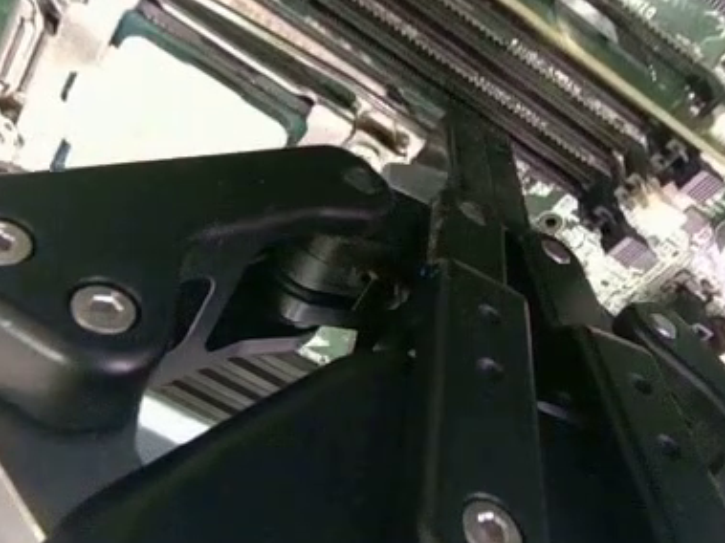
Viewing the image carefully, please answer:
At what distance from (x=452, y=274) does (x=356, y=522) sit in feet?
0.12

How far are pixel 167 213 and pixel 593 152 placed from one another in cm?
10.1

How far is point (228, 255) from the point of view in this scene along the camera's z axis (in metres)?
0.09

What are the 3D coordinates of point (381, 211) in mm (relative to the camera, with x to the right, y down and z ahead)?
(3, -9, 112)

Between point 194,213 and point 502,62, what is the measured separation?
0.08 m

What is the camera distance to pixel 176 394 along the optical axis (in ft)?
0.77

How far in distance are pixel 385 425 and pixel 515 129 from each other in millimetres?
96

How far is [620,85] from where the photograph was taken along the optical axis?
0.15m

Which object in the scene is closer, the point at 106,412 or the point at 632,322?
the point at 106,412

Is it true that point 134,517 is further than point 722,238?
No

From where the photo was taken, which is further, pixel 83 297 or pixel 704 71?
pixel 704 71

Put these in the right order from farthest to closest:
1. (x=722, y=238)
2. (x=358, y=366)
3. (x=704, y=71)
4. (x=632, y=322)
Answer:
(x=722, y=238) > (x=704, y=71) > (x=632, y=322) > (x=358, y=366)

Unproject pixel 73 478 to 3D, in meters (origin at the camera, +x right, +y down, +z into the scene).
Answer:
(-0.025, 0.018, 0.070)

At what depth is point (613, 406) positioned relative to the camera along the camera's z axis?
87mm

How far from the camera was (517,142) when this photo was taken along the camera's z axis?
6.33 inches

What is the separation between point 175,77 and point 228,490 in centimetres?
11.1

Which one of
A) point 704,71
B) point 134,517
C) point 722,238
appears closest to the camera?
point 134,517

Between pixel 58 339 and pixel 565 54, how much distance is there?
0.368ft

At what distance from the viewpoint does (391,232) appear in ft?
0.38

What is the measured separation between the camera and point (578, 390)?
9.4 centimetres

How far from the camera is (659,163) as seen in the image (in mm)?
146

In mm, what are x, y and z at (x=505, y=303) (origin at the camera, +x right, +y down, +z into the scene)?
(18, 4, 95)

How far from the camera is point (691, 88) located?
0.14m
